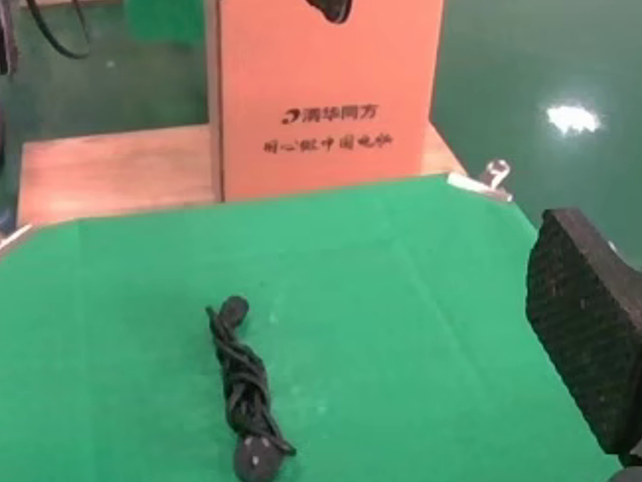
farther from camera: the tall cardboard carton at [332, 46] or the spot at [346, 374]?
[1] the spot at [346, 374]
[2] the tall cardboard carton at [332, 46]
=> [2] the tall cardboard carton at [332, 46]
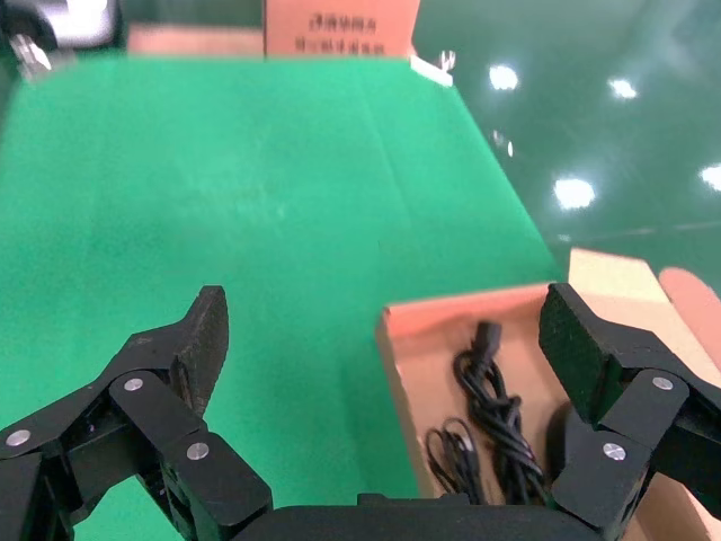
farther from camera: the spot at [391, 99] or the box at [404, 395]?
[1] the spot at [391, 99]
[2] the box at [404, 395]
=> [1] the spot at [391, 99]
